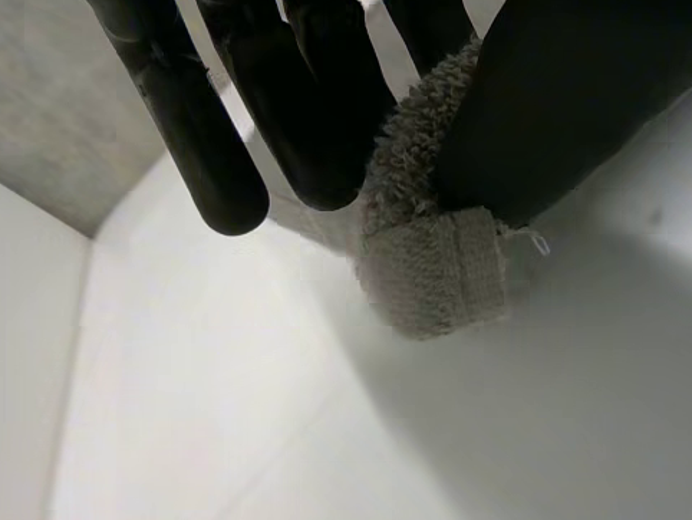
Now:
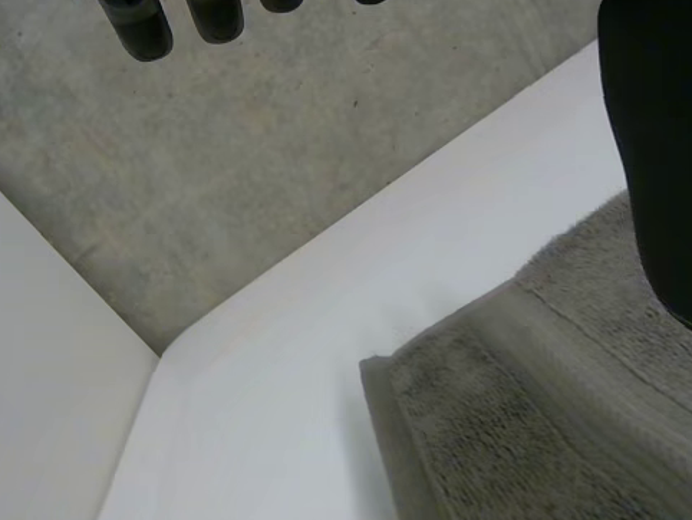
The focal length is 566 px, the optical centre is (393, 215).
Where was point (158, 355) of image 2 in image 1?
[91, 238]
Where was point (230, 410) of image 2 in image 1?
[170, 242]
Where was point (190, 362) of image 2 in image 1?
[124, 230]
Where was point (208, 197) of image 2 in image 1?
[99, 73]
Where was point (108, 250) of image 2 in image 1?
[9, 146]
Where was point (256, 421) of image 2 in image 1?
[194, 238]
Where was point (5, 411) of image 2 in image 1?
out of view
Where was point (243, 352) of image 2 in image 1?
[171, 201]
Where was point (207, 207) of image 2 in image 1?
[100, 84]
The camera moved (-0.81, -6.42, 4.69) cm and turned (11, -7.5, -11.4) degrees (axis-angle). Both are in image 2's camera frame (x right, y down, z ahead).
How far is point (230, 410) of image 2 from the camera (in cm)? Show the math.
Same point in image 1: (170, 242)
Lens distortion: small
Corrected for the turn = (170, 242) rotated by (-11, 7.5, 11.4) degrees = (236, 312)
Parallax in y = 312 − 410 = -98 px
Pixels from centre = 312 − 215 = 97 px
Depth = (focal length × move down − pixels from centre × move ahead) ÷ parallax = (566 × (-6.42) − 97 × 4.69) ÷ (-98) = (-3633.72 − 454.93) ÷ (-98) = -4088.65 ÷ (-98) = 41.7 cm
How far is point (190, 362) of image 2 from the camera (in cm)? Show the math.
Same point in image 1: (124, 230)
Lens distortion: small
Corrected for the turn = (124, 230) rotated by (-11, 7.5, 11.4) degrees = (198, 291)
Parallax in y = 291 − 362 = -71 px
Pixels from centre = 291 − 215 = 76 px
Depth = (focal length × move down − pixels from centre × move ahead) ÷ parallax = (566 × (-6.42) − 76 × 4.69) ÷ (-71) = (-3633.72 − 356.44) ÷ (-71) = -3990.16 ÷ (-71) = 56.2 cm
